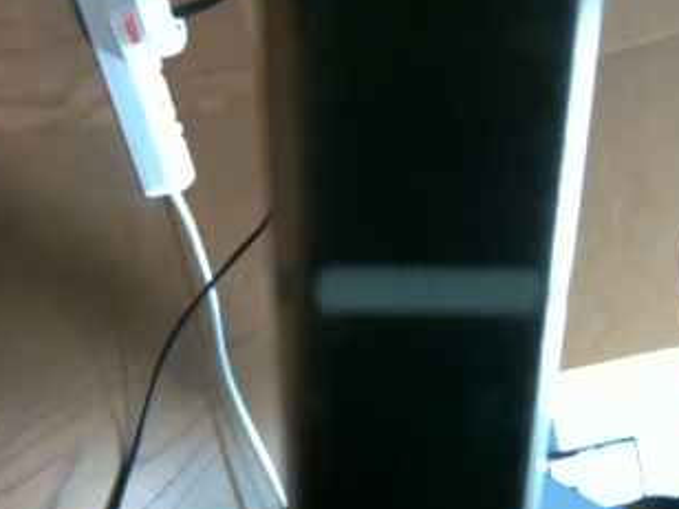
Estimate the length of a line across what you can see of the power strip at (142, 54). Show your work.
Actual span ≈ 6.7 cm
Opposite edges: (102, 69), (185, 40)
Apparent span = √((185 - 102)² + (69 - 40)²) = 88 px
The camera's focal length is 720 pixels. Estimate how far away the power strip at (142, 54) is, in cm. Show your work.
Depth = focal length · actual span / apparent span = 720 · 6.7 / 88 = 54.8 cm
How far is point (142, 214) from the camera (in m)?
0.55
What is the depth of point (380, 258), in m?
0.05
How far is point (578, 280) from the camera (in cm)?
96.5
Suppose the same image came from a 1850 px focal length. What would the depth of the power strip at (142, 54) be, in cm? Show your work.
Depth = focal length · actual span / apparent span = 1850 · 6.7 / 88 = 140.9 cm
